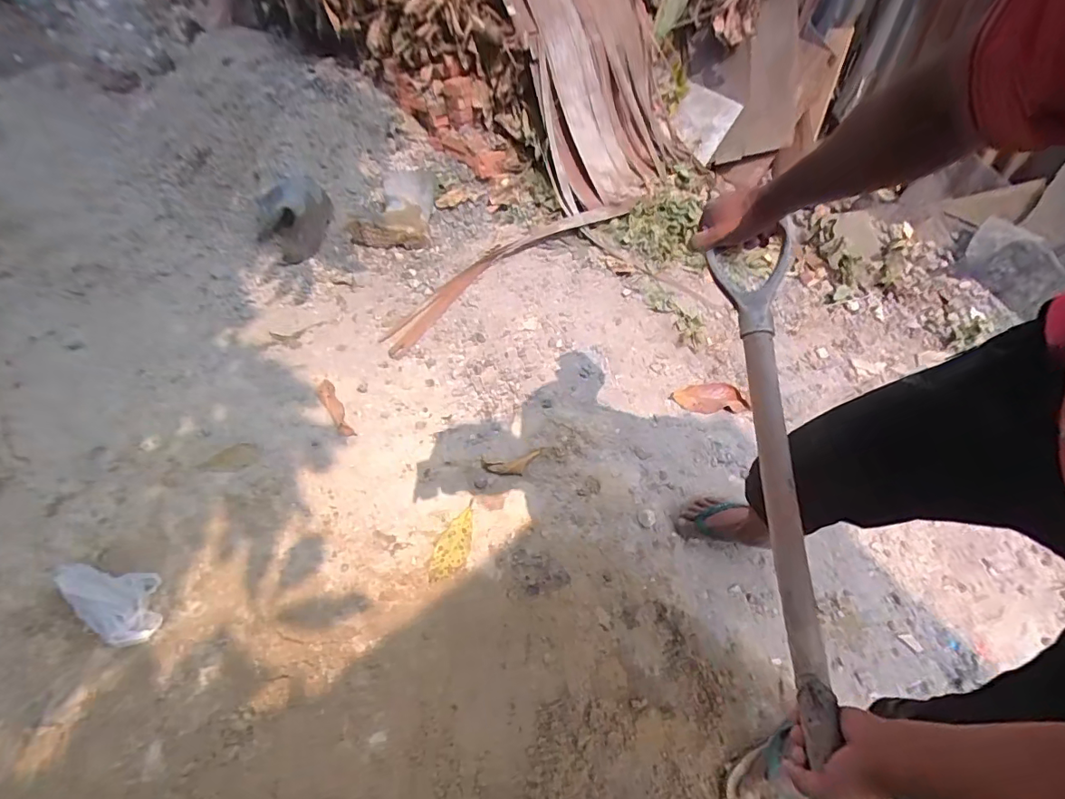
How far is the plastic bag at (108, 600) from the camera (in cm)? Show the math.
Edge pixels: (53, 580), (161, 580)
True size ≈ 20.6 cm
Apparent size = 161 - 53 = 108 px
Focal length ≈ 510 px
Depth = focal length · true size / apparent size = 510 · 20.6 / 108 = 97.3 cm
